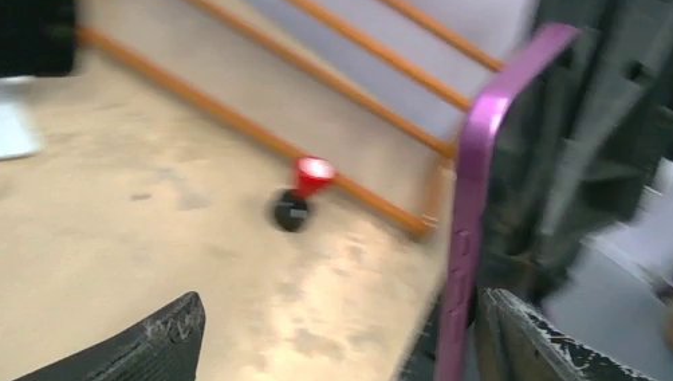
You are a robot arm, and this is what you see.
please estimate depth for the point at <82, 83>
Round it. Spell it out.
twenty-three inches
The point at <27, 38> and the point at <152, 19>: distance? Round it. Spell it out.
nine inches
What's the camera depth reading for the point at <618, 126>? Round it. Spell it out.
nine inches
Checking: how far is the point at <401, 378> from my camera right now? Round it. Spell it out.
twenty inches
